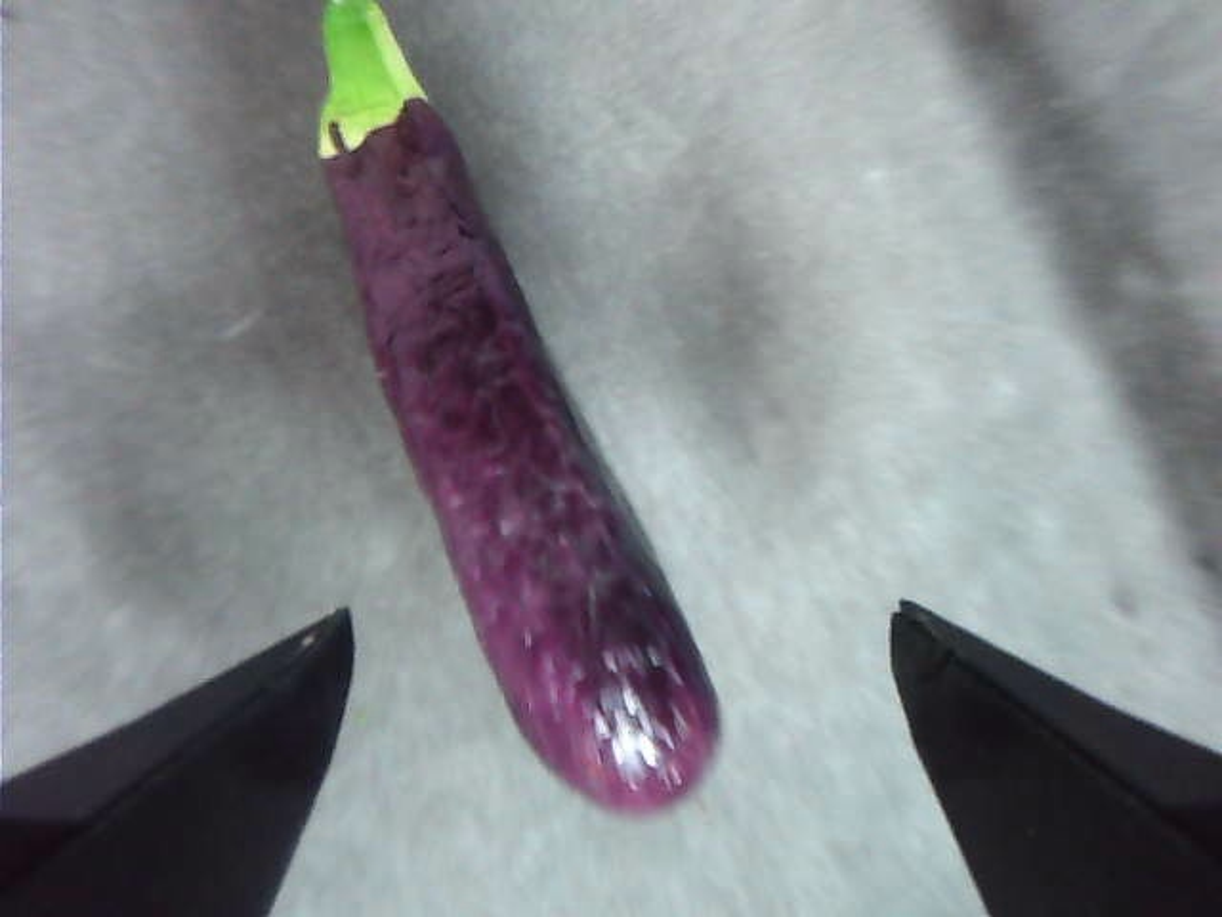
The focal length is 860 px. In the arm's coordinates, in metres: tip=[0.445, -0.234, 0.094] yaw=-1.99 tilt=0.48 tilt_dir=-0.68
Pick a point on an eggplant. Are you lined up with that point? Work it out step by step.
Eggplant: pixel (583, 635)
Spot straight below the gripper: (600, 616)
Gap right in the picture ≈ -0.004 m
Gap up in the picture ≈ -0.004 m
Picture right, in the arm's axes = (cos(yaw), sin(yaw)) = (cos(-1.99), sin(-1.99)) = (-0.407, -0.913)
Picture up, in the arm's axes = (-sin(yaw), cos(yaw)) = (0.913, -0.407)
Move = gap right × picture right + gap up × picture up = -0.004 × (-0.407, -0.913) + (-0.004) × (0.913, -0.407) = (-0.002, 0.005) m
New position = tip + move = (0.445, -0.234) + (-0.002, 0.005) = (0.443, -0.229) m
Length of the move = √((-0.002)² + 0.005²) = 0.005 m
Lined up (within 0.02 m)? 0.005 < 0.02, so yes
